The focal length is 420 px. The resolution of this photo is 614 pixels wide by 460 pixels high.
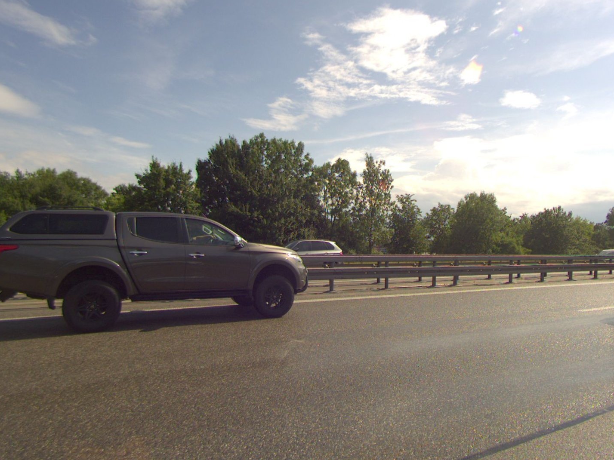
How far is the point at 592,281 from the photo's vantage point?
15.0 m

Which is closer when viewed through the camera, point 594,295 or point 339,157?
point 594,295

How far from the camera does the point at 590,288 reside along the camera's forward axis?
12.7 meters

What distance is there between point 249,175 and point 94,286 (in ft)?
106

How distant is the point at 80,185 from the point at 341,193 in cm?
4013

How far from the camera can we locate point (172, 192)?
34.6 m

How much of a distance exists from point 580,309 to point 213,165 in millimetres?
35896

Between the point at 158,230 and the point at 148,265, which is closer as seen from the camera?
the point at 148,265

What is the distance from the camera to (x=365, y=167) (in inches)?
1754

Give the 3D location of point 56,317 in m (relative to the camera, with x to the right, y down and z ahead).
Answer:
(-4.23, 1.43, 7.42)

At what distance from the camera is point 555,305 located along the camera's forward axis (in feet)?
31.5

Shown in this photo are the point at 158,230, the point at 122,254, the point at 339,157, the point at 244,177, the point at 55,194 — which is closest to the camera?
the point at 122,254

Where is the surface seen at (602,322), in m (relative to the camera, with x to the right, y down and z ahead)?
(5.53, 1.66, 7.56)

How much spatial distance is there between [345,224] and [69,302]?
117 feet

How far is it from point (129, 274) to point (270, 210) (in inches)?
1137

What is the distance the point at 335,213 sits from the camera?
42.8 m

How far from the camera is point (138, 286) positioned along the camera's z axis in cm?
703

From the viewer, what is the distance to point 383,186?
147ft

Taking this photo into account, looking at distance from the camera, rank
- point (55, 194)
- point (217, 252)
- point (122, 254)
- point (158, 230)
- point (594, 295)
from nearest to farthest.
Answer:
point (122, 254) < point (217, 252) < point (158, 230) < point (594, 295) < point (55, 194)

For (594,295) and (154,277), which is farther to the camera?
(594,295)

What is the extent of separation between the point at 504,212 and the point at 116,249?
6942 centimetres

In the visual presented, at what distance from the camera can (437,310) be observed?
8626 millimetres

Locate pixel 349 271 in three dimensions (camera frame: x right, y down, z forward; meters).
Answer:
(1.26, 1.15, 12.33)
